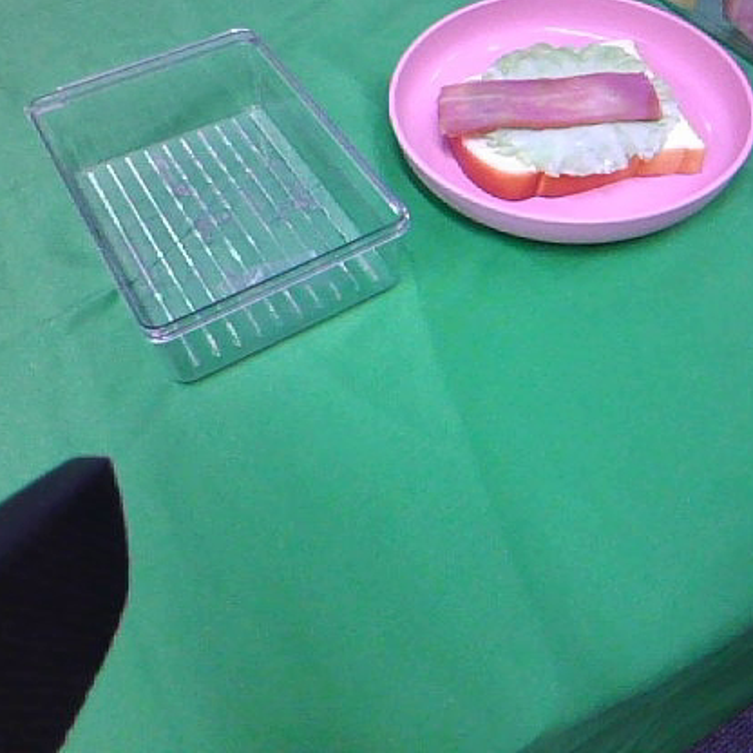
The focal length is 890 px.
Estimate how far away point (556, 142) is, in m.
0.50
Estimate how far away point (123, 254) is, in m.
0.48
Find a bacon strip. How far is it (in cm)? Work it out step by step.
Location: (612, 96)
Endpoints: (438, 110), (654, 93)
Span in pixels = sqrt((654 - 438)^2 + (110 - 93)^2) = 217 px
Actual span ≈ 12.5 cm
Distance = focal length * actual span / span in pixels = 890 * 12.5 / 217 = 51.3 cm
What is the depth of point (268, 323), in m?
0.43
